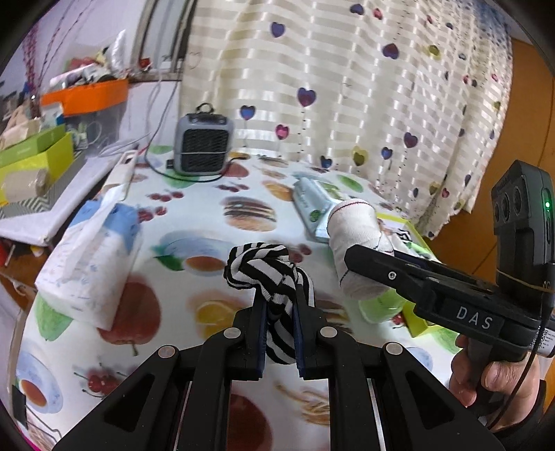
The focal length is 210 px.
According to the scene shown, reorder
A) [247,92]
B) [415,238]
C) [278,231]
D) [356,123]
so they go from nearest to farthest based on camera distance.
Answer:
[278,231] → [415,238] → [247,92] → [356,123]

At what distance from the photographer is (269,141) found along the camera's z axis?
0.608 m

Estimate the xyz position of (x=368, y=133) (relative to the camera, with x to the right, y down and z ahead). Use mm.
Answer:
(322, -362, 646)

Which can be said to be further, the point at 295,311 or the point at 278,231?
the point at 278,231

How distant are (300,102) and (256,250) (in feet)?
2.071

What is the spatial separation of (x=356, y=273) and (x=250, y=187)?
35.2 cm

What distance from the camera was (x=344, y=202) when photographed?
0.558ft

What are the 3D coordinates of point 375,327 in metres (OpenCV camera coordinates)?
(0.134, 0.125, 0.251)

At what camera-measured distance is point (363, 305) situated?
0.259m

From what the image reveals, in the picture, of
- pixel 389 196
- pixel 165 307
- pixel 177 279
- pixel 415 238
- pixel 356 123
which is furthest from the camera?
pixel 389 196

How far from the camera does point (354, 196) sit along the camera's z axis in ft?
1.846

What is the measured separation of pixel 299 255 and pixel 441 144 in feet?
2.858

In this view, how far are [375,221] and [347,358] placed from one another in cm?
12.4

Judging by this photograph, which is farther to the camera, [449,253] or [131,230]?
[449,253]

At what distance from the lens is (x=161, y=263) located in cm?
24.4

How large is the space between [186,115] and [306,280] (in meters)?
0.389

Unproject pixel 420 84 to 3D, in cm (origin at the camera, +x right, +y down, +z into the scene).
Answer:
(53.6, -56.7, 51.2)

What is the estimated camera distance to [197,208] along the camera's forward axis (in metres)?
0.346

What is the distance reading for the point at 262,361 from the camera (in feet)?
0.232

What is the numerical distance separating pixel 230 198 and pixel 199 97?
0.342 metres

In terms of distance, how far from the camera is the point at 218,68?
422 millimetres

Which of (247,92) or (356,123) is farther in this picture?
(356,123)

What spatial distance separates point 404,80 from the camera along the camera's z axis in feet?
1.529
